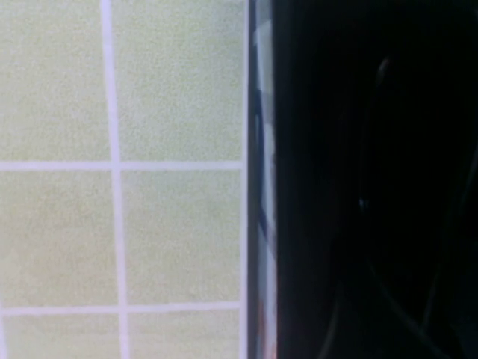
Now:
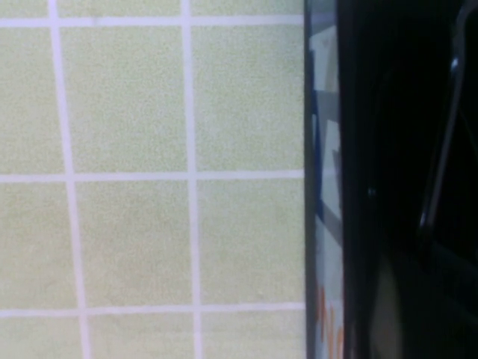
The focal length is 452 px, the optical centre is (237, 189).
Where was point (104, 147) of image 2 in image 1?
[15, 132]
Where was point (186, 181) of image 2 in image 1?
[109, 171]
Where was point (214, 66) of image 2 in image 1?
[138, 45]
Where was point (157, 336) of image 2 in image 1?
[80, 339]
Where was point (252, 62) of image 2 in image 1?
[179, 42]
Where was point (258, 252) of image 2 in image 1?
[190, 248]
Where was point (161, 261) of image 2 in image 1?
[83, 258]
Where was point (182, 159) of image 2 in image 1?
[104, 147]
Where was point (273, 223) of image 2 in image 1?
[206, 217]
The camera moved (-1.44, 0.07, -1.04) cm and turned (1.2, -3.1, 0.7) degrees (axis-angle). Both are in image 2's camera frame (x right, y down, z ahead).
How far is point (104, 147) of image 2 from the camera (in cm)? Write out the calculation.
Match in image 1: (15, 132)
Lens distortion: small
Without the rotation = (15, 132) rotated by (-1.2, 3.1, -0.7) degrees = (44, 145)
Shift in x = 44 − 104 = -60 px
Pixels from centre = 44 − 237 = -193 px
Depth = (focal length × move right − pixels from centre × move ahead) ÷ shift = (452 × (-1.44) − (-193) × (-1.04)) ÷ (-60) = (-650.88 − 200.72) ÷ (-60) = -851.6 ÷ (-60) = 14.2 cm
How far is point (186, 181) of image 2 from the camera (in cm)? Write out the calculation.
Match in image 1: (109, 171)
Lens distortion: small
Without the rotation = (109, 171) rotated by (-1.2, 3.1, -0.7) degrees = (135, 182)
Shift in x = 135 − 186 = -51 px
Pixels from centre = 135 − 237 = -102 px
Depth = (focal length × move right − pixels from centre × move ahead) ÷ shift = (452 × (-1.44) − (-102) × (-1.04)) ÷ (-51) = (-650.88 − 106.08) ÷ (-51) = -756.96 ÷ (-51) = 14.8 cm
